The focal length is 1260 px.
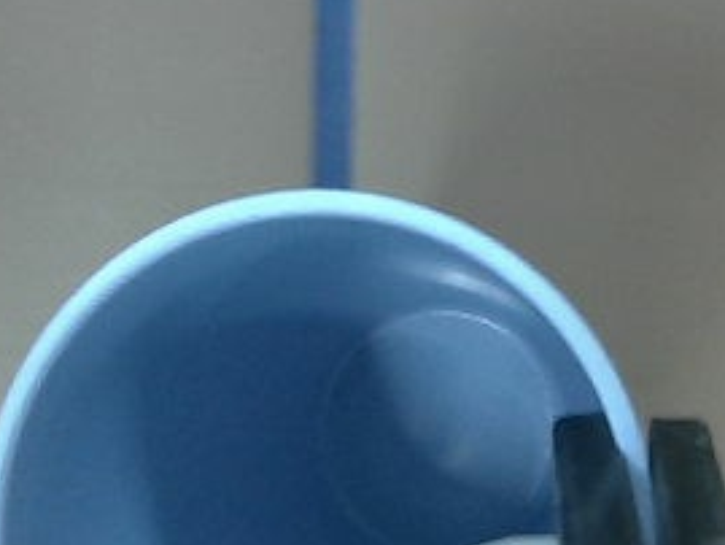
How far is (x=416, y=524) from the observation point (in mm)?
248

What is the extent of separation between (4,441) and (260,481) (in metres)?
0.062

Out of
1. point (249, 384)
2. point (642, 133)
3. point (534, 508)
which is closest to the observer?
point (534, 508)

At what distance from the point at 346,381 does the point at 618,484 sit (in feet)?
0.358

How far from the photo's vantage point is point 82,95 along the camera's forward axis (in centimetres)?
31.1

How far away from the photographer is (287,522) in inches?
8.91

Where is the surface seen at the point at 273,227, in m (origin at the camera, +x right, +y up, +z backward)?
(-0.012, 0.006, -0.173)

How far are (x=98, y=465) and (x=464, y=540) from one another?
8.8 centimetres

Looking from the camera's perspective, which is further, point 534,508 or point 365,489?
point 365,489

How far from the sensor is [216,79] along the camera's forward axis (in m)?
0.308

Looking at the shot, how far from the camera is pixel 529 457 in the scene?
9.67 inches

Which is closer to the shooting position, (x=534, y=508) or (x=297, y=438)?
(x=534, y=508)

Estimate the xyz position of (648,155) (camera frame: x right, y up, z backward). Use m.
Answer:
(0.069, 0.028, -0.299)

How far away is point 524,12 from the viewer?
299mm

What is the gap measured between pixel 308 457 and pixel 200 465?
0.035m

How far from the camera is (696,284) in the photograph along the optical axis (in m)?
0.300

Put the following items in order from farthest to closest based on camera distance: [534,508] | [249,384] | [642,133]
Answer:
[642,133] → [249,384] → [534,508]

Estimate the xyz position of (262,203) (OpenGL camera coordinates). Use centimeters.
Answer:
(-1.3, 0.9, -16.5)

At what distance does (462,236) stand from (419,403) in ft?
0.297

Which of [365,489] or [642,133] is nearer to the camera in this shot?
[365,489]

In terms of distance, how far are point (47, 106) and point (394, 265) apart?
0.128 meters

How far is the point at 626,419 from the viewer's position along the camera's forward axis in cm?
15.2

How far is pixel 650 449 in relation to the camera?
0.506 ft
